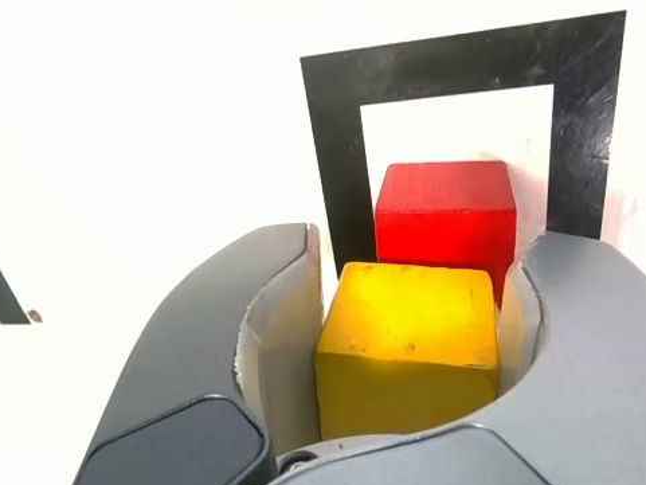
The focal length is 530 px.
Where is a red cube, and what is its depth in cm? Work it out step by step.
Location: (446, 215)
Edges: (375, 233), (516, 233)
Size in the image = 516 - 375 = 141 px
True size ≈ 3.9 cm
Distance = focal length × true size / size in the image = 530 × 3.9 / 141 = 14.7 cm
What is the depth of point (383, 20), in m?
0.161
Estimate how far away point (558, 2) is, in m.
0.149
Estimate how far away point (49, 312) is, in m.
0.265
